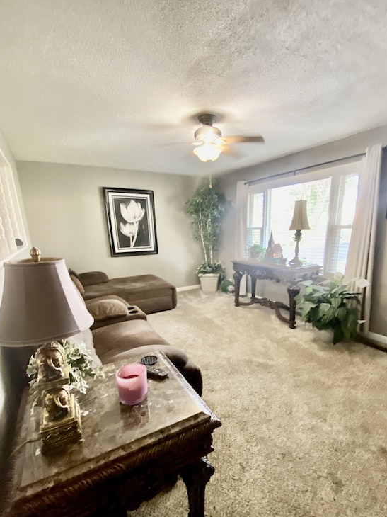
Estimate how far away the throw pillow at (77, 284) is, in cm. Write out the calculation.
Opposite edges: (70, 274), (83, 294)
Real span across the view ~ 31.2 cm
Apparent span = sqrt((83 - 70)**2 + (294 - 274)**2) = 24 px
Focal length ~ 250 px
Depth = focal length * real span / apparent span = 250 * 31.2 / 24 = 325.0 cm
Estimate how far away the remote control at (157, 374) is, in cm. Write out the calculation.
Opposite edges: (146, 372), (168, 375)
Real span across the view ~ 10.0 cm
Apparent span = sqrt((168 - 146)**2 + (375 - 372)**2) = 22 px
Depth = focal length * real span / apparent span = 250 * 10.0 / 22 = 113.6 cm
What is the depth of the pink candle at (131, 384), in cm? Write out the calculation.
Opposite edges: (131, 363), (131, 406)
Real span across the view ~ 16.7 cm
Apparent span = 406 - 363 = 43 px
Depth = focal length * real span / apparent span = 250 * 16.7 / 43 = 97.1 cm
